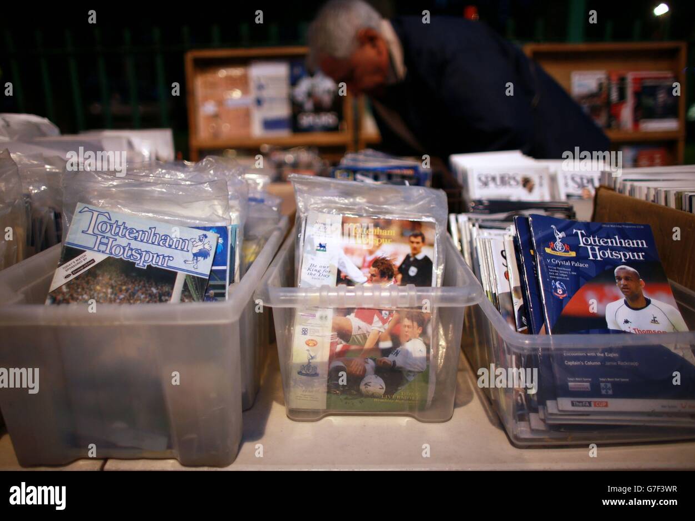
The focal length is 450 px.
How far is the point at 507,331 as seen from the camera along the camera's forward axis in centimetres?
70

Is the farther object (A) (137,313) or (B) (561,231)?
(B) (561,231)

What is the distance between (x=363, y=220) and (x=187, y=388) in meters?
0.43

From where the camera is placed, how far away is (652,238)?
85cm

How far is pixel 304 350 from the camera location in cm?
75

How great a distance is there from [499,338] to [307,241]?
1.24ft

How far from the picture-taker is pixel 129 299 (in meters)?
0.70

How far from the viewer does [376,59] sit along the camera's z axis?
2.25 meters

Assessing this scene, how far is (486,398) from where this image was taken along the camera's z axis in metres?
0.85

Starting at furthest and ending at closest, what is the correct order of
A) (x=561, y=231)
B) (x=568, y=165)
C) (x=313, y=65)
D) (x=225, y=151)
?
(x=225, y=151) > (x=313, y=65) > (x=568, y=165) > (x=561, y=231)

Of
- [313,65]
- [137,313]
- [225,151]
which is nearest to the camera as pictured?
[137,313]

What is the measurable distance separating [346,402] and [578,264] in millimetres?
475

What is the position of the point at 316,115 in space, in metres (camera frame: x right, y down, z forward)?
(-0.23, -1.10, 3.45)

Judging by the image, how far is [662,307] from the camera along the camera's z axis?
2.54 ft

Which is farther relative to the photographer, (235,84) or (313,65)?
(235,84)

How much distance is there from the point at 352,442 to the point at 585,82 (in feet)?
12.2

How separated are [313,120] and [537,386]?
121 inches

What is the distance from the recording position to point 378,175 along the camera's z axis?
1.21 m

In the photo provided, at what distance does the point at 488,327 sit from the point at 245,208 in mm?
532

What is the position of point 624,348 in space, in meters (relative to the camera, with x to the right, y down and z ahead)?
(0.42, 0.13, 0.69)

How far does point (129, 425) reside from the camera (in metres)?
0.68

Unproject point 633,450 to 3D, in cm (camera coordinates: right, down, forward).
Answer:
(45, 30, 72)
